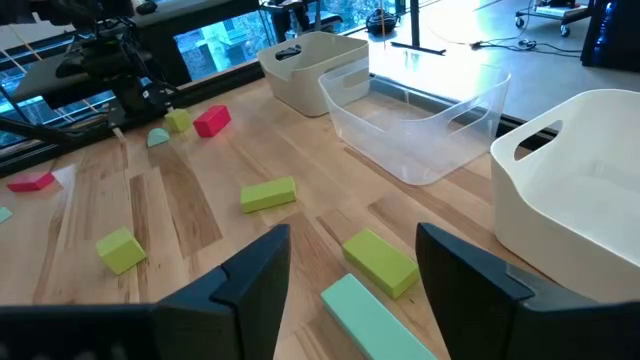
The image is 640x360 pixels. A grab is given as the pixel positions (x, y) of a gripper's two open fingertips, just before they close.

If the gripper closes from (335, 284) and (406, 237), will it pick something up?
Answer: Yes

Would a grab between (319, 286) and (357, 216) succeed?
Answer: No

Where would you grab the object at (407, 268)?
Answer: [[356, 283], [400, 247]]

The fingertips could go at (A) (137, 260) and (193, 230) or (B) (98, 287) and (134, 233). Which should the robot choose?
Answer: B

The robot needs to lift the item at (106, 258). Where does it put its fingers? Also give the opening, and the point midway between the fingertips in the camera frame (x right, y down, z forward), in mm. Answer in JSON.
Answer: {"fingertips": [[99, 273], [151, 240]], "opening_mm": 55, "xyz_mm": [-206, 79, 332]}

